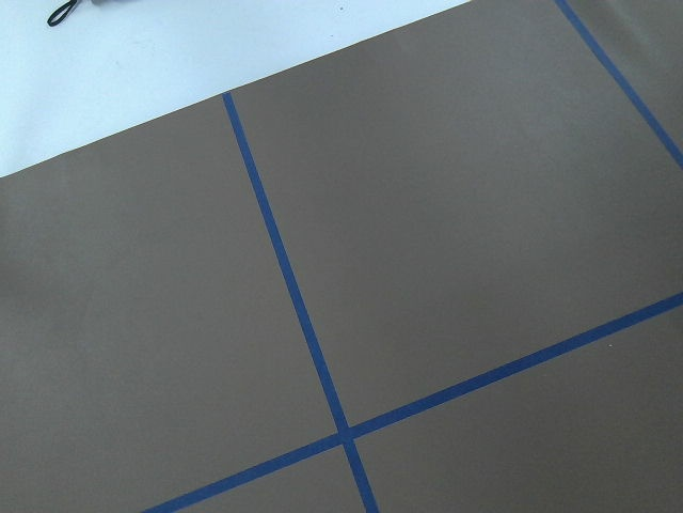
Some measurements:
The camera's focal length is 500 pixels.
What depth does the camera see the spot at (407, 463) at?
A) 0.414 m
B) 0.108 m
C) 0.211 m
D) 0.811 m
A
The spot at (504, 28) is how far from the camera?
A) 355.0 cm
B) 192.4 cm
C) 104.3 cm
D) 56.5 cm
D
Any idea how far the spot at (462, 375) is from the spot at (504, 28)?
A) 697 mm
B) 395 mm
B
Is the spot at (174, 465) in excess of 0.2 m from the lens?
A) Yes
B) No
A
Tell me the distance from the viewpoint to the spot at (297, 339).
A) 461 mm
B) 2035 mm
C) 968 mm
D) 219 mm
A
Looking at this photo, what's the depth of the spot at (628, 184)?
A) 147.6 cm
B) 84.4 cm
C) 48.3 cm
C
